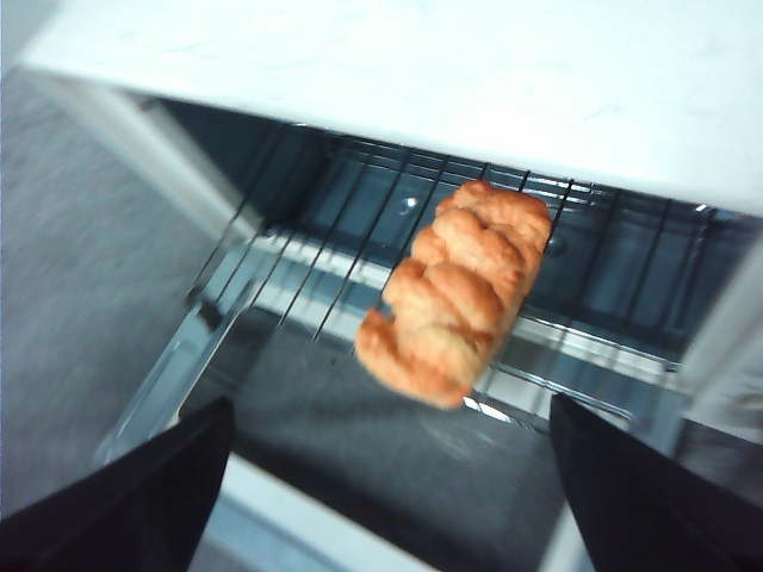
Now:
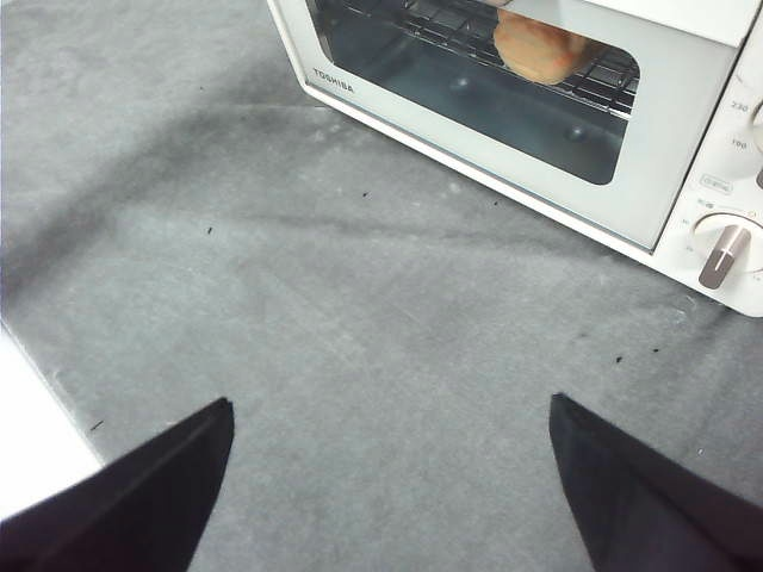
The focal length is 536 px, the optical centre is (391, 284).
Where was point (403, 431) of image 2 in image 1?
out of view
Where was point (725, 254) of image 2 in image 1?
out of view
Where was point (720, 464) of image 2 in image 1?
out of view
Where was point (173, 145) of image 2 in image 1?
[96, 346]
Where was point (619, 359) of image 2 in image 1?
hidden
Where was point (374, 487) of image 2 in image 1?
out of view
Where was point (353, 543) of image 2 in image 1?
out of view
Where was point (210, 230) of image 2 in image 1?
hidden
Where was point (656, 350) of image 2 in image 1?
hidden
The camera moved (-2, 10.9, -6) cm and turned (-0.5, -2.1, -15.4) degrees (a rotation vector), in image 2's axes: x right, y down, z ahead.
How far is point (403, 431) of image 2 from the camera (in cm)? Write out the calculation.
Match in image 1: out of view, so can't triangulate
Depth ~ 32.1 cm
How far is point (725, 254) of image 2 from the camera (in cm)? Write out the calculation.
Match in image 1: out of view, so can't triangulate
Depth ~ 24.5 cm
